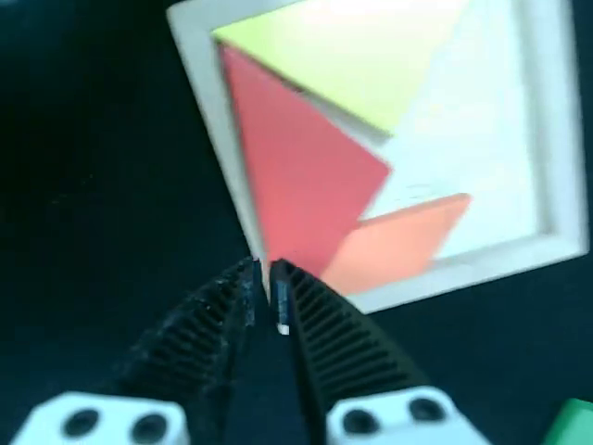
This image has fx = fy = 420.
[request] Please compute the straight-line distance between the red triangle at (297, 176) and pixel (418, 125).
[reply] 47 mm
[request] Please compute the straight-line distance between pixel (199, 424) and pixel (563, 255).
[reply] 157 mm
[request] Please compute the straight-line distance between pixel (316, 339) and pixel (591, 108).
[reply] 135 mm
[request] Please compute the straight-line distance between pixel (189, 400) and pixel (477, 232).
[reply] 127 mm
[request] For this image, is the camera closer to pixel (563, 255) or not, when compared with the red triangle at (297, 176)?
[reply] no
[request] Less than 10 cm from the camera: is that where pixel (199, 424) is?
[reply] yes
